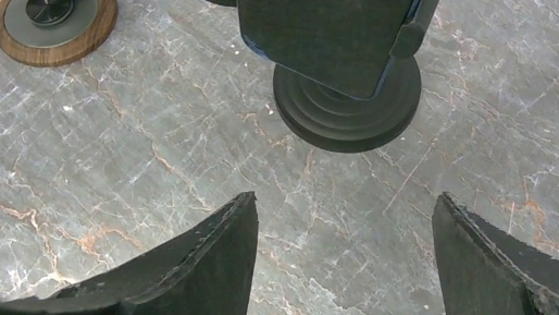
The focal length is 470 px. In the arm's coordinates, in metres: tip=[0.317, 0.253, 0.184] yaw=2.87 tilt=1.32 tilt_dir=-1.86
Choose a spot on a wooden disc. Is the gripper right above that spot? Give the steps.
Wooden disc: at (46, 58)
Going straight down, the gripper lands at: (330, 284)
Gap right in the image ≈ -0.222 m
Gap up in the image ≈ 0.163 m
Image right, in the arm's axes = (cos(yaw), sin(yaw)) = (cos(2.87), sin(2.87)) = (-0.963, 0.268)
Image up, in the arm's axes = (-sin(yaw), cos(yaw)) = (-0.268, -0.963)
Move = gap right × image right + gap up × image up = -0.222 × (-0.963, 0.268) + 0.163 × (-0.268, -0.963) = (0.170, -0.216) m
New position = tip + move = (0.317, 0.253) + (0.170, -0.216) = (0.487, 0.037) m
Length of the move = √(0.170² + (-0.216)²) = 0.275 m
Lined up (within 0.02 m)? 0.275 ≥ 0.02, so no
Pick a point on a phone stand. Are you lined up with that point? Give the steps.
Phone stand: at (52, 25)
Going straight down, the gripper lands at: (330, 284)
Gap right in the image ≈ -0.221 m
Gap up in the image ≈ 0.190 m
Image right, in the arm's axes = (cos(yaw), sin(yaw)) = (cos(2.87), sin(2.87)) = (-0.963, 0.268)
Image up, in the arm's axes = (-sin(yaw), cos(yaw)) = (-0.268, -0.963)
Move = gap right × image right + gap up × image up = -0.221 × (-0.963, 0.268) + 0.190 × (-0.268, -0.963) = (0.162, -0.242) m
New position = tip + move = (0.317, 0.253) + (0.162, -0.242) = (0.479, 0.011) m
Length of the move = √(0.162² + (-0.242)²) = 0.291 m
Lined up (within 0.02 m)? 0.291 ≥ 0.02, so no
